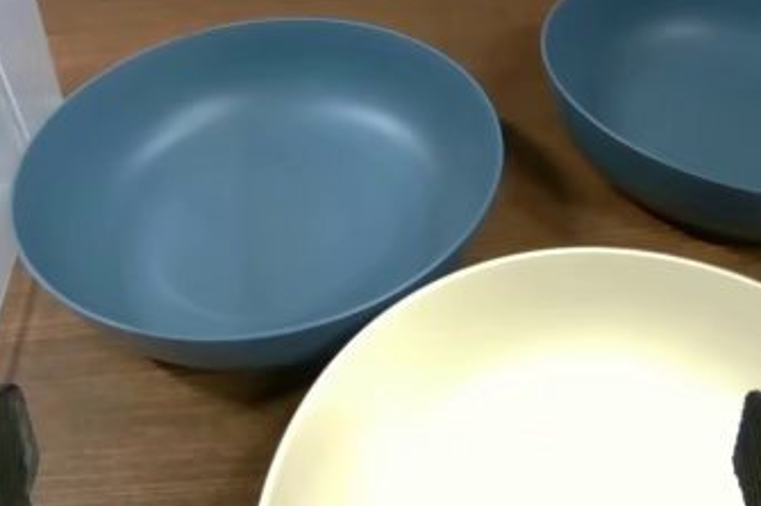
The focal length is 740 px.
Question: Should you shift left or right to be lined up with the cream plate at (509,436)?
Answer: right

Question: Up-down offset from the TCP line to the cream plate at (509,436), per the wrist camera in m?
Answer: down: 0.123 meters

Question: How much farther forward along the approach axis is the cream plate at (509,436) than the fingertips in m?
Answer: about 0.119 meters

